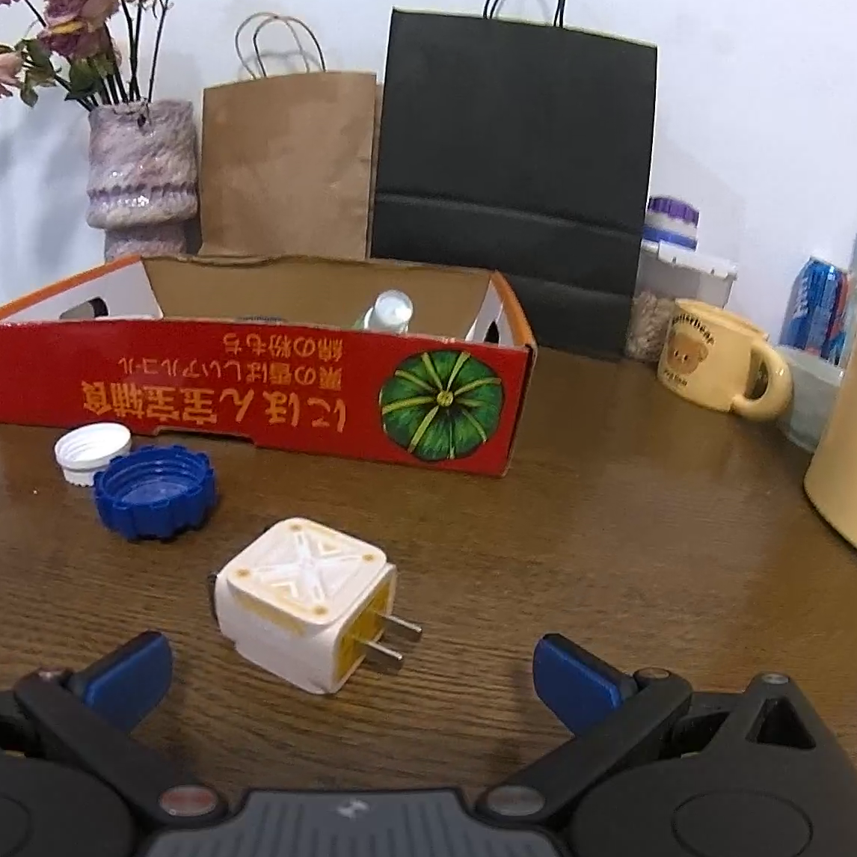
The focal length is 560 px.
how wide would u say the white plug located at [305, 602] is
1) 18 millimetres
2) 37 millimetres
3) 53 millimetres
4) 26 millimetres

3

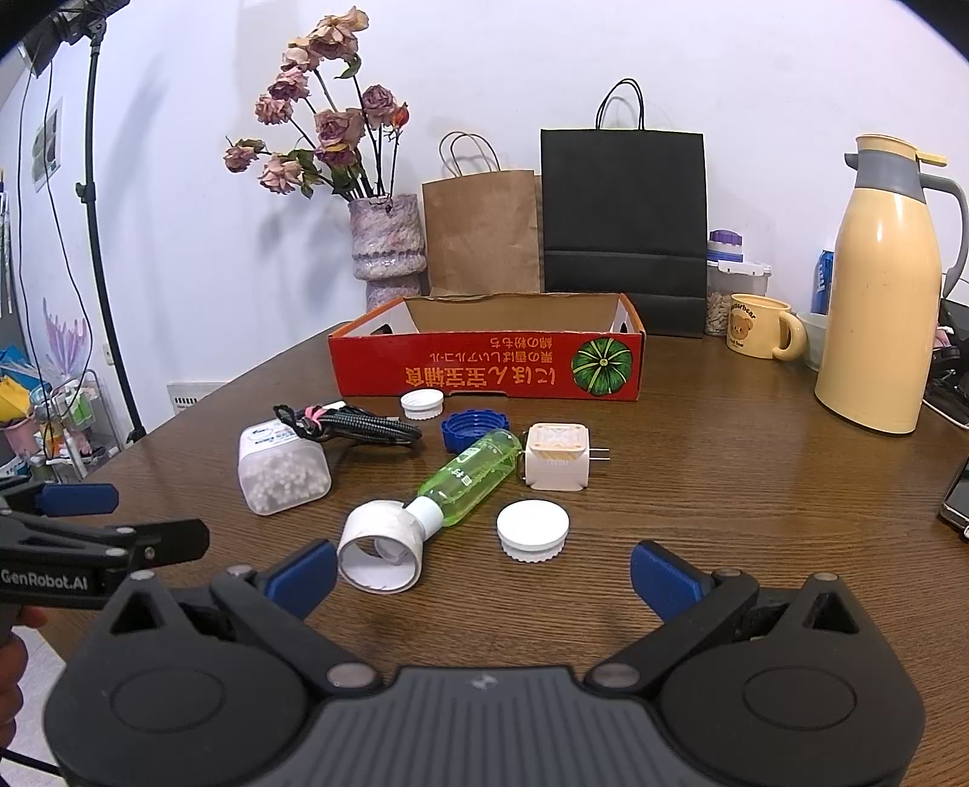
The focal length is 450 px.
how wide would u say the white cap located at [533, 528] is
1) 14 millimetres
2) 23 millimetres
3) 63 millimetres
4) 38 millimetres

4

